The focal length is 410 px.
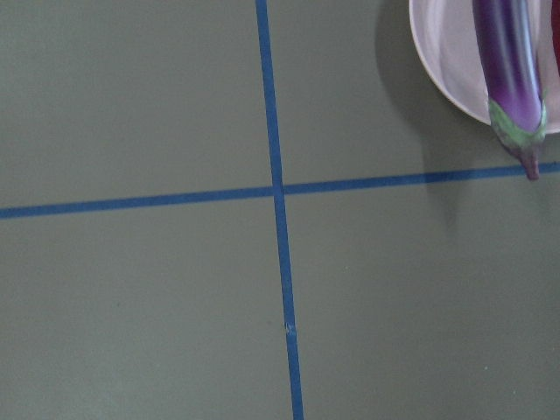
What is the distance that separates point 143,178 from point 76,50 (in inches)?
5.22

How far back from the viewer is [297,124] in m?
0.381

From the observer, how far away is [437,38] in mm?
373

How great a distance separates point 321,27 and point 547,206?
10.73 inches

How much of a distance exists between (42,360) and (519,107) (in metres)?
0.481

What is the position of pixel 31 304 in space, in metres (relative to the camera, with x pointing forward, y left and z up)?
(0.385, 0.237, -0.088)

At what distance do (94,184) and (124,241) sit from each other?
0.060 meters

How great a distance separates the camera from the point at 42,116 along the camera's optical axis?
14.86 inches

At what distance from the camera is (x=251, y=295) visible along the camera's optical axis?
0.388m

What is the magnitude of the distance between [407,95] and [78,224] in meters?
0.331

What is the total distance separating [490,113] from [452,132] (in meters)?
0.043

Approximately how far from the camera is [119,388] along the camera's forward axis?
39.0 centimetres

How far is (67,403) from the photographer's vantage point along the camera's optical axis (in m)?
0.390

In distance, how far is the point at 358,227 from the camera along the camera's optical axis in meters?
0.386

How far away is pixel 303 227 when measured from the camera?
1.264 ft

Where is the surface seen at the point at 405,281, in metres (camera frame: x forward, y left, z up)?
(0.389, -0.120, -0.066)

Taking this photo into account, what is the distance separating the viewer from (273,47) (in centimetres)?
37.7

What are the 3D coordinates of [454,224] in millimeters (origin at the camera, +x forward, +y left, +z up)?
(387, -166, -11)
